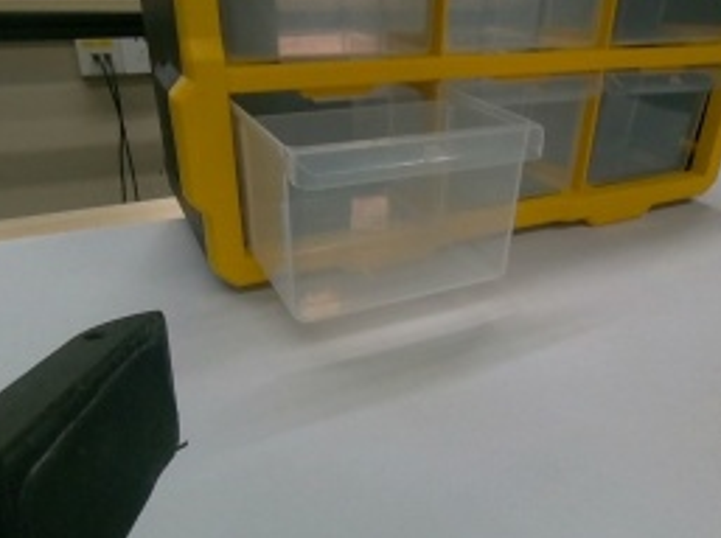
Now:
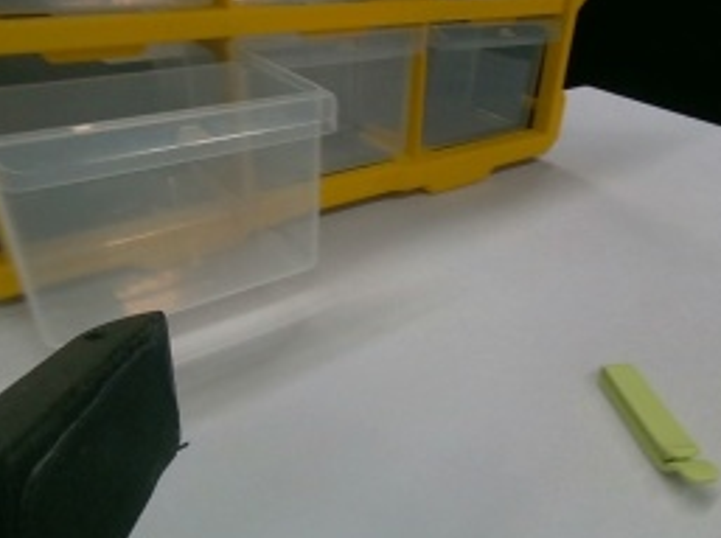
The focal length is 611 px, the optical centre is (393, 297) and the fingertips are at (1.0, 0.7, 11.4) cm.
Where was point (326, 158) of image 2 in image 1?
[522, 182]
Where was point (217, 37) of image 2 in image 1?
[428, 80]
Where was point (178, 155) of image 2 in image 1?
[419, 169]
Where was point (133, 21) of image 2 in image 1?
[369, 65]
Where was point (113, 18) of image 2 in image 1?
[356, 63]
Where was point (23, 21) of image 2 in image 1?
[296, 65]
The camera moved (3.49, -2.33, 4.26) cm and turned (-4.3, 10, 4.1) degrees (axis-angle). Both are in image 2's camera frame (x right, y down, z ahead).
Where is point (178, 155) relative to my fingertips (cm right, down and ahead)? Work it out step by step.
In image 1: (419, 169)
Lens distortion: small
Corrected for the turn = (419, 169) rotated by (4.3, -10, -4.1) degrees = (300, 121)
Disparity in x = 300 - 178 = 122 px
Pixels from centre = 300 - 393 = -93 px
Depth = (focal length * move right - pixels from centre * move ahead) / disparity = (611 * 3.49 - (-93) * 4.26) / 122 = (2132.39 - (-396.18)) / 122 = 2528.57 / 122 = 20.7 cm
Right of the camera = (x - centre x) * depth / focal length = (178 - 393) * 20.7 / 611 = -7.3 cm
Down from the camera = (y - centre y) * depth / focal length = (155 - 297) * 20.7 / 611 = -4.8 cm
From the fingertips = (right, down, depth) - fingertips = (-7.3, -4.8, 20.7) - (1.0, 0.7, 11.4) = (-8.3, -5.5, 9.3) cm
Between the fingers? no
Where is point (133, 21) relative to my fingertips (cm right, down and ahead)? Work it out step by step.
In image 1: (369, 65)
Lens distortion: small
Corrected for the turn = (369, 65) rotated by (4.3, -10, -4.1) degrees = (238, 11)
Disparity in x = 238 - 133 = 105 px
Pixels from centre = 238 - 393 = -155 px
Depth = (focal length * move right - pixels from centre * move ahead) / disparity = (611 * 3.49 - (-155) * 4.26) / 105 = (2132.39 - (-660.3)) / 105 = 2792.69 / 105 = 26.6 cm
Right of the camera: about -11.4 cm
Down from the camera: about -12.2 cm
From the fingertips = (right, down, depth) - fingertips = (-11.4, -12.2, 26.6) - (1.0, 0.7, 11.4) = (-12.4, -12.9, 15.2) cm
Between the fingers? no
